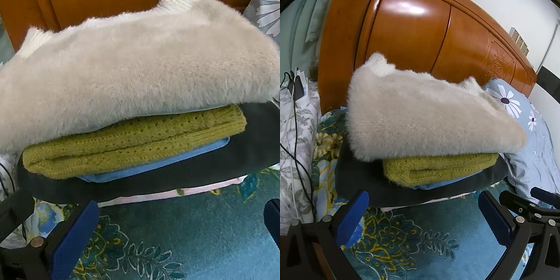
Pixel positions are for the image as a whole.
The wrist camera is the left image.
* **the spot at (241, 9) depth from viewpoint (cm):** 48.1
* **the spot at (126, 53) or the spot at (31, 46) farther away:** spot at (31, 46)
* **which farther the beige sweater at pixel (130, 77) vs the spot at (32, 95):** spot at (32, 95)
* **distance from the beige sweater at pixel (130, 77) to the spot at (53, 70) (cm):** 9.8
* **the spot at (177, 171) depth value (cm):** 29.2
